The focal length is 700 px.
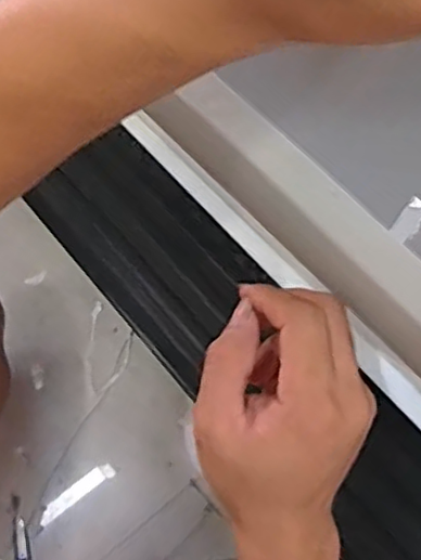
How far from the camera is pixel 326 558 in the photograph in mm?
368

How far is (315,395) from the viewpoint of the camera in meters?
0.32

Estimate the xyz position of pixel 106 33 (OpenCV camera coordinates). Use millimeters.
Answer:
(-33, -78, 216)

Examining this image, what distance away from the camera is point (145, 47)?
211 millimetres

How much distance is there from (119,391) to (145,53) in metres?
0.78

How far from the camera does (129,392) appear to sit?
0.95 m

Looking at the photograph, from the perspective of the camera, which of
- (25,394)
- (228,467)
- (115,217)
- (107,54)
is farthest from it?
(25,394)

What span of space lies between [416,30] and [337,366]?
197 millimetres

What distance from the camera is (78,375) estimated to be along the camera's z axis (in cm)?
96.1

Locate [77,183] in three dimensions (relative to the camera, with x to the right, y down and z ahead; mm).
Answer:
(-115, -83, 593)

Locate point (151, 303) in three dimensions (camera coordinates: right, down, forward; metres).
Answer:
(-0.052, 0.021, 0.608)

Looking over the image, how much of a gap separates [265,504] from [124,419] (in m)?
0.62

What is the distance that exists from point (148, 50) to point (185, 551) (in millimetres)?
763

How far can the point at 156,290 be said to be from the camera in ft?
2.00

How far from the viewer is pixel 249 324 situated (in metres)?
0.35

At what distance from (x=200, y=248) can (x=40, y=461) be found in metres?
0.46

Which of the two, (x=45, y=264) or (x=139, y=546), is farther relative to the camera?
(x=45, y=264)

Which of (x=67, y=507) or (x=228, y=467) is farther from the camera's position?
(x=67, y=507)

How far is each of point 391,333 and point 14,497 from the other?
603 millimetres

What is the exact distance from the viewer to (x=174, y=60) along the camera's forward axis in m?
0.21

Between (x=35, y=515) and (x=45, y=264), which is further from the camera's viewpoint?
(x=45, y=264)

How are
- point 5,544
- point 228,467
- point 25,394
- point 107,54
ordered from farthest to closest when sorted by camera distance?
point 25,394
point 5,544
point 228,467
point 107,54

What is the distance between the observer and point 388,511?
1.762 ft
